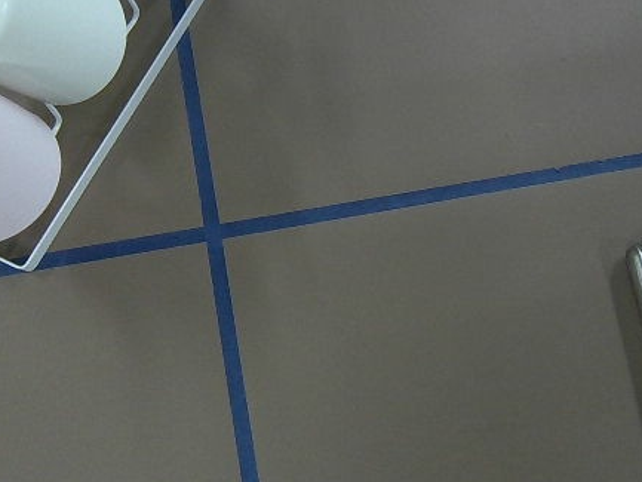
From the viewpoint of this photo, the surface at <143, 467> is 422 mm away.
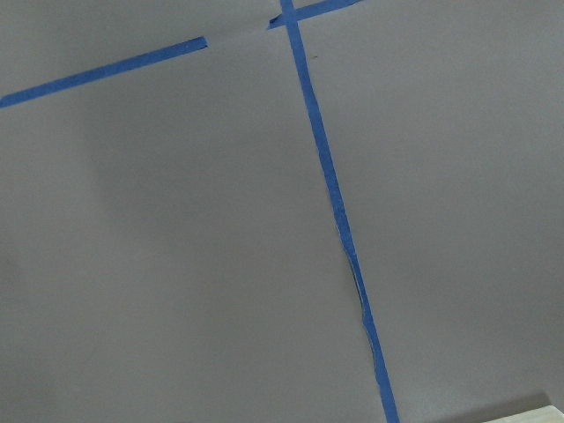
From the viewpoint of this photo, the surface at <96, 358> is 348 mm away.
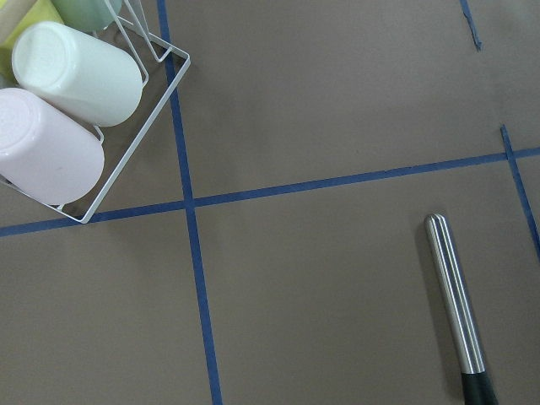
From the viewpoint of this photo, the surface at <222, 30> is 487 mm away.
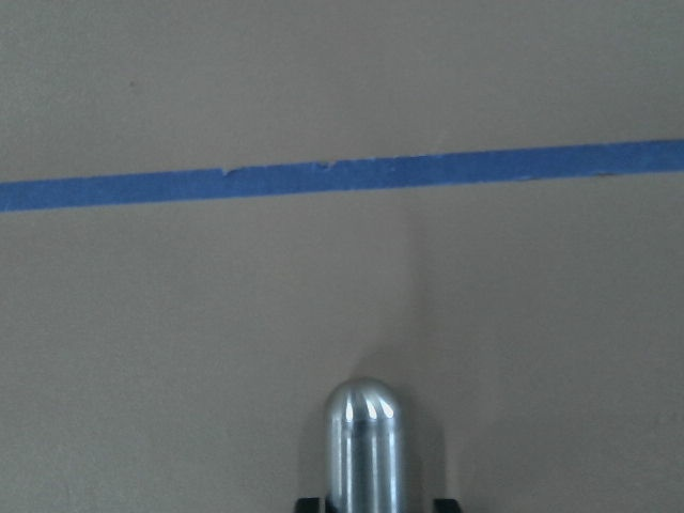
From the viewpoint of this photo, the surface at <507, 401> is 161 mm away.
